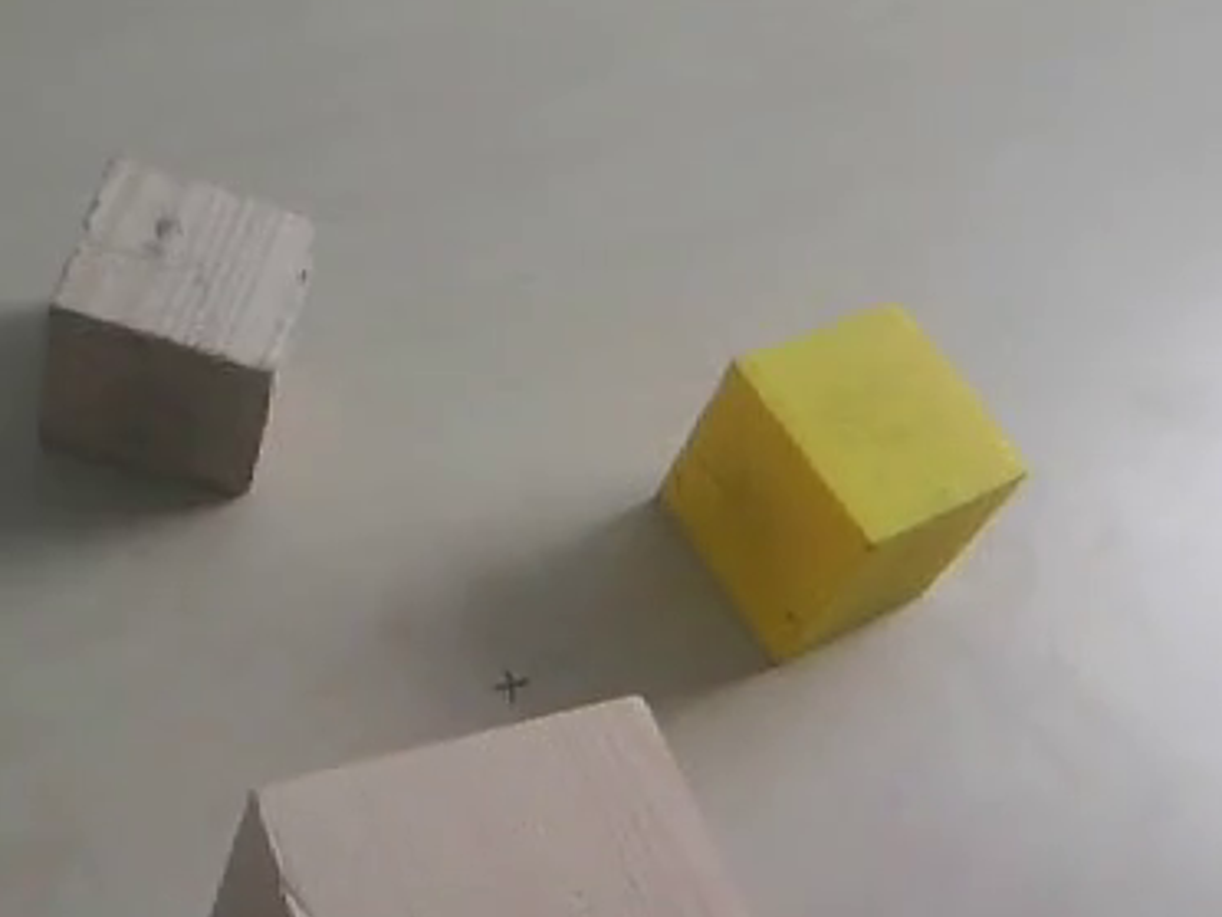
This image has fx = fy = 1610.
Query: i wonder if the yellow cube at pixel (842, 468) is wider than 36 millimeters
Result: Yes.
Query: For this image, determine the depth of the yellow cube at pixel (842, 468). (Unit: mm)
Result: 394 millimeters.
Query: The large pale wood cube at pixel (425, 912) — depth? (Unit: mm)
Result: 276 millimeters.
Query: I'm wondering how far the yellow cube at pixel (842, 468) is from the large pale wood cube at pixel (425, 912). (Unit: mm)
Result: 169 millimeters.
